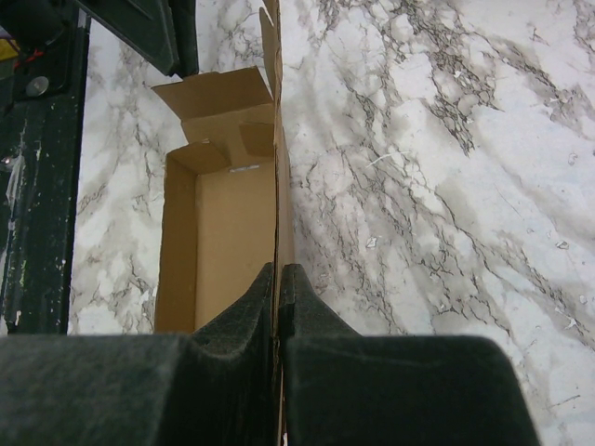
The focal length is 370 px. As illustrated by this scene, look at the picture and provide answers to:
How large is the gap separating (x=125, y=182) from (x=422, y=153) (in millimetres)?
290

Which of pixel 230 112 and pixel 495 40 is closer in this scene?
pixel 230 112

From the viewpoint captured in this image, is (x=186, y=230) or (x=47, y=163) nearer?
(x=186, y=230)

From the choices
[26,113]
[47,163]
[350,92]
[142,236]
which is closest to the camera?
[142,236]

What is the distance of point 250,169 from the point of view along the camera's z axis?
13.62 inches

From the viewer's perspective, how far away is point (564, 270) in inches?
10.69

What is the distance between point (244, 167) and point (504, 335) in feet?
0.84

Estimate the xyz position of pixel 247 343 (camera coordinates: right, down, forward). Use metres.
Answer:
(-0.010, 0.023, 0.070)

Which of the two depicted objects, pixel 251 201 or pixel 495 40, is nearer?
pixel 251 201

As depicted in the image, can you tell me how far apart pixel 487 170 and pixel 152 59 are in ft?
0.91

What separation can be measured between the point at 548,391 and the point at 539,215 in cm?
13.1

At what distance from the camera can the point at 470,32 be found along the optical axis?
368mm

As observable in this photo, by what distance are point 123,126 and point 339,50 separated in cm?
24.8

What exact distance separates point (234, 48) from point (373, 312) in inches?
12.80

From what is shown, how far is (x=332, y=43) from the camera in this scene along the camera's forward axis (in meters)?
0.39

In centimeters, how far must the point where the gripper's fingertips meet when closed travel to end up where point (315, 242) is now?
16.4

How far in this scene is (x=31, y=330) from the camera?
32.5 cm

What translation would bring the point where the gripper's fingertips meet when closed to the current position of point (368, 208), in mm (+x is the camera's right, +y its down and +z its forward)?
(66, -32, 166)

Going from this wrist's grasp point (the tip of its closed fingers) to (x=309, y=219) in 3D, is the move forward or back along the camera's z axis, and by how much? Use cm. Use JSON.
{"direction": "forward", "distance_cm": 17.1}

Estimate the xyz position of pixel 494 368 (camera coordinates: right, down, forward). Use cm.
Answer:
(1.7, 1.3, 3.2)

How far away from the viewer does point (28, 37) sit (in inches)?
17.24

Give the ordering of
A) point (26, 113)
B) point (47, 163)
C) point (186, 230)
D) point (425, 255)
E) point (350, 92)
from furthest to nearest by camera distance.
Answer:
1. point (26, 113)
2. point (47, 163)
3. point (350, 92)
4. point (186, 230)
5. point (425, 255)

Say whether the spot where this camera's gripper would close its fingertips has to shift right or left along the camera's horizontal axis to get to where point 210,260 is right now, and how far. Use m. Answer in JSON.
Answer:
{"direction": "left", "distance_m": 0.069}

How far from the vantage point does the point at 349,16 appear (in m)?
0.40

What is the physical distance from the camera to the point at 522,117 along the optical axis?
32.4 centimetres

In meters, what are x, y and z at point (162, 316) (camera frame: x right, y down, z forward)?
(-0.100, 0.067, 0.265)

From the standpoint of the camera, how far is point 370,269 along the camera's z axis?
0.30 metres
